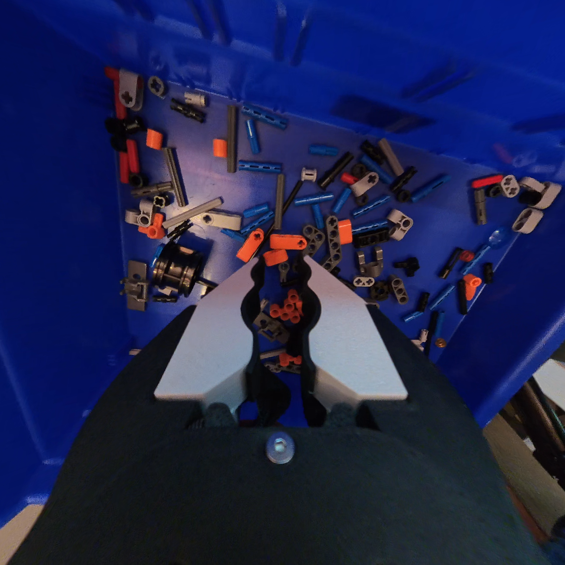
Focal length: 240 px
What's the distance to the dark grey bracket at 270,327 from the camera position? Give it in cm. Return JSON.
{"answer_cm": 18.5}
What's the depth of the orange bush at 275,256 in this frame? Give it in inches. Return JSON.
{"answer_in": 6.1}
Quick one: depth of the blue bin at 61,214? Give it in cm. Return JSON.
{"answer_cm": 10.7}
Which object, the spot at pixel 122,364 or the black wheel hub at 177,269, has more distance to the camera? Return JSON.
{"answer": "spot at pixel 122,364"}
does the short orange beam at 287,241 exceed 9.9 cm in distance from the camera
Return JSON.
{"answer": true}
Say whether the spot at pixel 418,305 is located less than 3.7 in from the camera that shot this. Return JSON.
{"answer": false}
